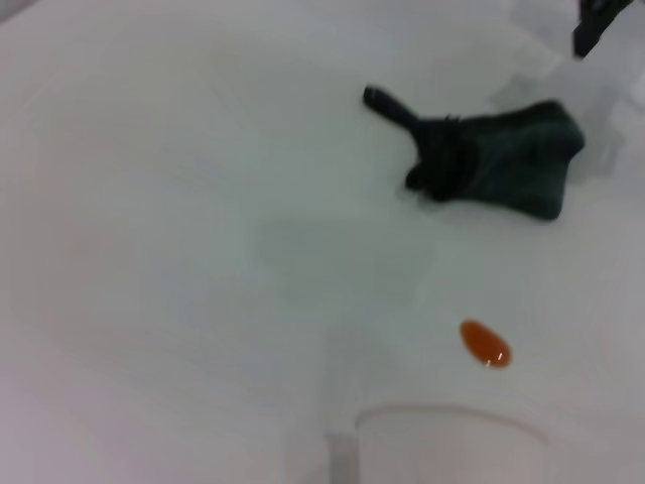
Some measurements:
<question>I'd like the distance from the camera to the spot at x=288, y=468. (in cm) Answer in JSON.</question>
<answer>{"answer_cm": 27.1}</answer>
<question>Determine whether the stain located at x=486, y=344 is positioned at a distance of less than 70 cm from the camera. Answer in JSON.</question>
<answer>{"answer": true}</answer>
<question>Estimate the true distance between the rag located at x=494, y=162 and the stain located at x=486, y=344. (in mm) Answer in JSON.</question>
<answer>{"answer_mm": 114}</answer>
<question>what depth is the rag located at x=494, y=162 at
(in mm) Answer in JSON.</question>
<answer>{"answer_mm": 371}</answer>
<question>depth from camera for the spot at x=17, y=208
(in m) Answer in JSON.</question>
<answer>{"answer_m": 0.345}</answer>
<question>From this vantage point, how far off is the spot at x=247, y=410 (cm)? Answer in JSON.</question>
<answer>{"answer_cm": 28.5}</answer>
